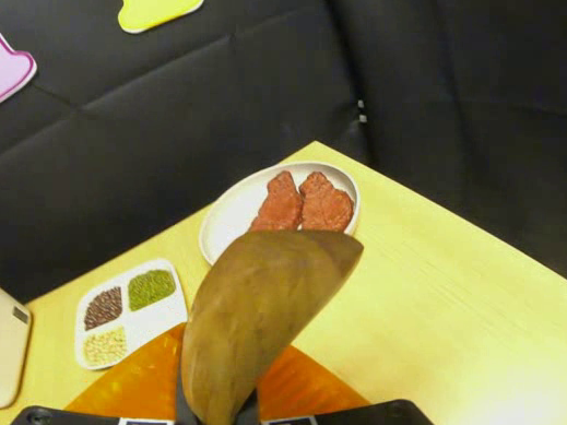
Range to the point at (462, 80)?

60.0 centimetres or so.

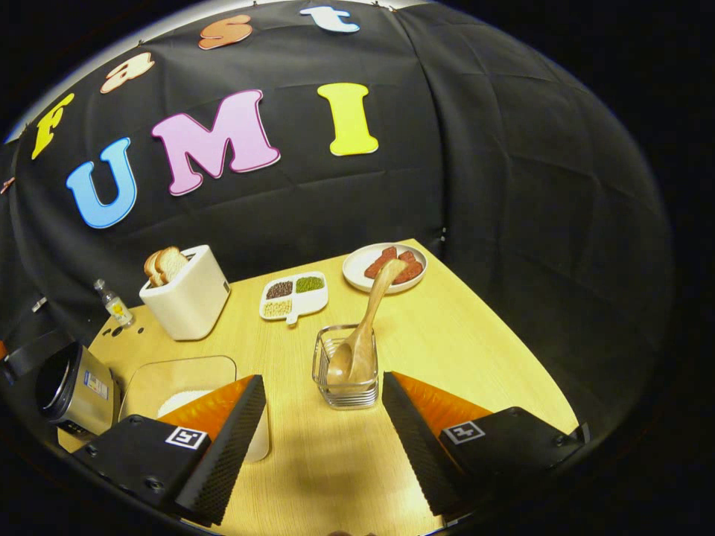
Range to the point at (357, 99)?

59.6 centimetres or so.

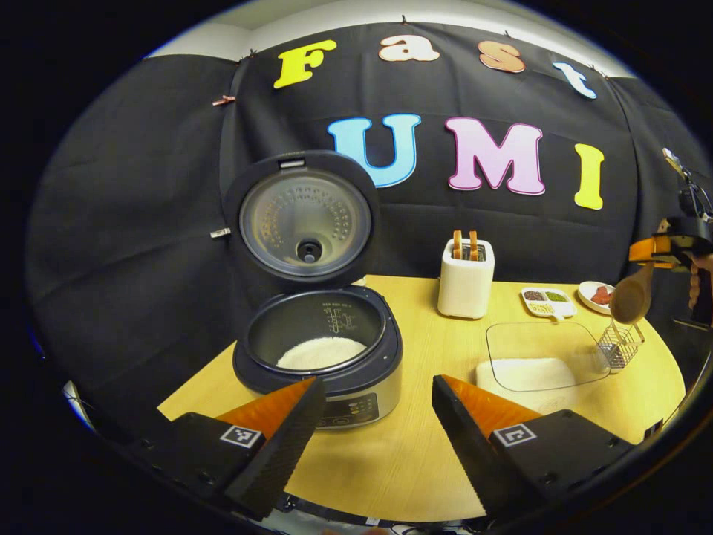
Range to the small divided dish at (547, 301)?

49.5 centimetres or so.

